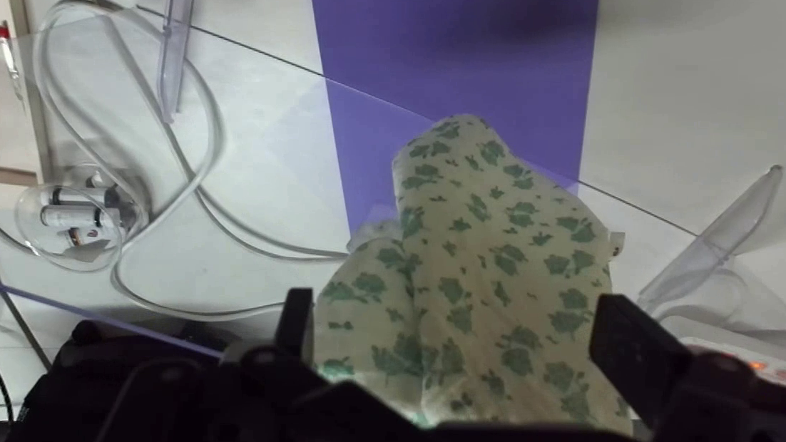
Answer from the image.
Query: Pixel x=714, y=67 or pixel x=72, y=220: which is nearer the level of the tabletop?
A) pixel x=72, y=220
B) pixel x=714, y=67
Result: B)
